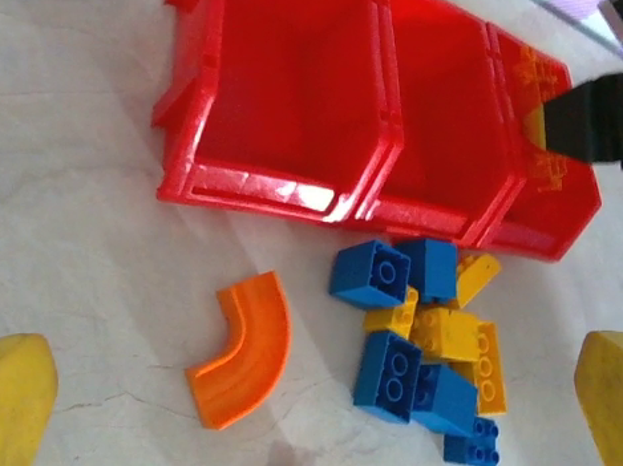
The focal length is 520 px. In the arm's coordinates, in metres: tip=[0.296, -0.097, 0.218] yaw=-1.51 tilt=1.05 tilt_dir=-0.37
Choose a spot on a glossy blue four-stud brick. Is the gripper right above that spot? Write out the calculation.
Glossy blue four-stud brick: at (433, 256)
Spot straight below the gripper: (57, 398)
Offset right in the image ≈ 0.221 m
Offset up in the image ≈ 0.093 m
Image right, in the arm's axes = (cos(yaw), sin(yaw)) = (cos(-1.51), sin(-1.51)) = (0.061, -0.998)
Image up, in the arm's axes = (-sin(yaw), cos(yaw)) = (0.998, 0.061)
Move = offset right × image right + offset up × image up = 0.221 × (0.061, -0.998) + 0.093 × (0.998, 0.061) = (0.106, -0.215) m
Goal = tip + move = (0.296, -0.097) + (0.106, -0.215) = (0.402, -0.312) m
Length of the move = √(0.106² + (-0.215)²) = 0.240 m
Lined up (within 0.02 m)? 0.240 ≥ 0.02, so no
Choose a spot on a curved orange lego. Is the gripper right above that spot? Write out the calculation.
Curved orange lego: at (233, 383)
Spot straight below the gripper: (57, 398)
Offset right in the image ≈ 0.084 m
Offset up in the image ≈ 0.009 m
Image right, in the arm's axes = (cos(yaw), sin(yaw)) = (cos(-1.51), sin(-1.51)) = (0.061, -0.998)
Image up, in the arm's axes = (-sin(yaw), cos(yaw)) = (0.998, 0.061)
Move = offset right × image right + offset up × image up = 0.084 × (0.061, -0.998) + 0.009 × (0.998, 0.061) = (0.014, -0.083) m
Goal = tip + move = (0.296, -0.097) + (0.014, -0.083) = (0.310, -0.180) m
Length of the move = √(0.014² + (-0.083)²) = 0.084 m
Lined up (within 0.02 m)? 0.084 ≥ 0.02, so no
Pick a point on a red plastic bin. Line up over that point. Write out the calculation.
Red plastic bin: at (278, 113)
Spot straight below the gripper: (57, 398)
Offset right in the image ≈ 0.109 m
Offset up in the image ≈ 0.185 m
Image right, in the arm's axes = (cos(yaw), sin(yaw)) = (cos(-1.51), sin(-1.51)) = (0.061, -0.998)
Image up, in the arm's axes = (-sin(yaw), cos(yaw)) = (0.998, 0.061)
Move = offset right × image right + offset up × image up = 0.109 × (0.061, -0.998) + 0.185 × (0.998, 0.061) = (0.191, -0.097) m
Goal = tip + move = (0.296, -0.097) + (0.191, -0.097) = (0.487, -0.194) m
Length of the move = √(0.191² + (-0.097)²) = 0.214 m
Already lined up (within 0.02 m)? 0.214 ≥ 0.02, so no
